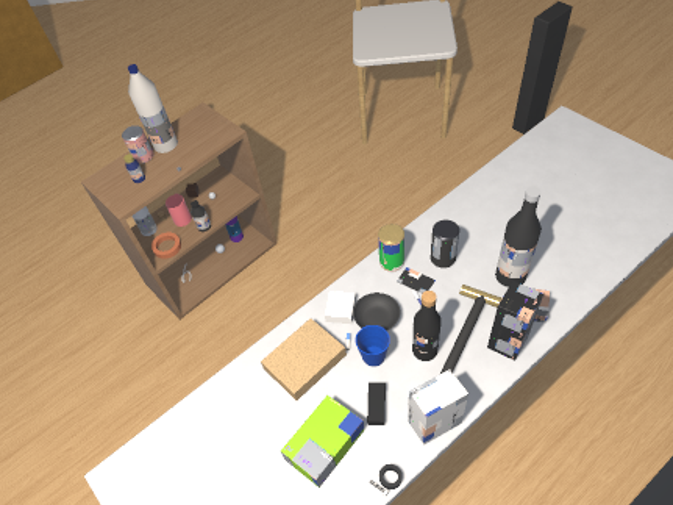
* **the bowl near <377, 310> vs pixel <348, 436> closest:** Pixel <348, 436>.
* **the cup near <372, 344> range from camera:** 1.38 m.
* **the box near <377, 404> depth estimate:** 1.27 m.
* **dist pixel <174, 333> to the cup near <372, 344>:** 1.19 m.
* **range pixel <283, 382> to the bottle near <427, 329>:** 0.35 m.
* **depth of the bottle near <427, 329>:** 1.24 m.
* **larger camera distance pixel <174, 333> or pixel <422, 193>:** Pixel <422, 193>.
